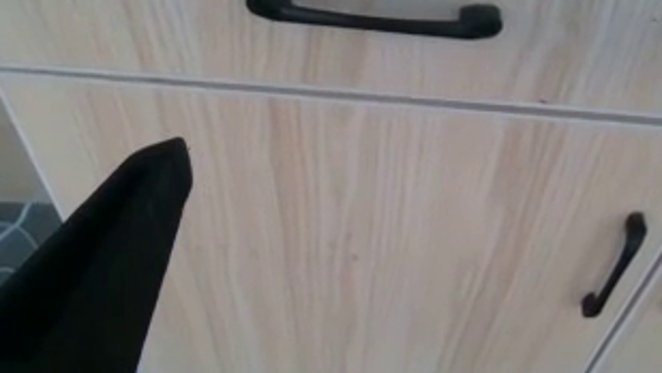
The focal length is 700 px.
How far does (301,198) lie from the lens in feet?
1.644

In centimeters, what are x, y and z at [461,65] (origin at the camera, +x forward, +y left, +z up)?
(40.2, -7.8, 7.1)

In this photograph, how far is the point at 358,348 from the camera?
26.26 inches

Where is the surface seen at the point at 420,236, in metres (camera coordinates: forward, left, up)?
(0.525, -0.070, -0.037)

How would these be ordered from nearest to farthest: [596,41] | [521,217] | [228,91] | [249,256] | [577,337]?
[596,41]
[228,91]
[521,217]
[249,256]
[577,337]

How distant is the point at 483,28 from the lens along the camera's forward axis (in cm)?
36.7

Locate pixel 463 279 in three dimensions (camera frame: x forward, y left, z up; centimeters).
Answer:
(56.7, -11.1, -7.6)

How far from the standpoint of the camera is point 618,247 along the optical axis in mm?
521

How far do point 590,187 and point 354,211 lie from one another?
16.8 cm

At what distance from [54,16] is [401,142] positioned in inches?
8.37

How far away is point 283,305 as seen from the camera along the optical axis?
613mm

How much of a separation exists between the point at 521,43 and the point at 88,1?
0.237m

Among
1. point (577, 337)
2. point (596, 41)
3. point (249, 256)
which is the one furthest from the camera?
point (577, 337)

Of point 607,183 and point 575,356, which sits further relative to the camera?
point 575,356

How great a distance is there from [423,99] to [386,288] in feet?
0.687

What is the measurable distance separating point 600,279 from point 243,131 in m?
0.315

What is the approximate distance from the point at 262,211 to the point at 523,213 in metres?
0.189

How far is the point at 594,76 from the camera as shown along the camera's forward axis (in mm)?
399

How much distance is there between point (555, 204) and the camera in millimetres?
487

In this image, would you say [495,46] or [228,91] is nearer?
[495,46]

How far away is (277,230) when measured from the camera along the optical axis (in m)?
0.532

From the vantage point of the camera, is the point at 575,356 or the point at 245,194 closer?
the point at 245,194

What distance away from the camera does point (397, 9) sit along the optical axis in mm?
377
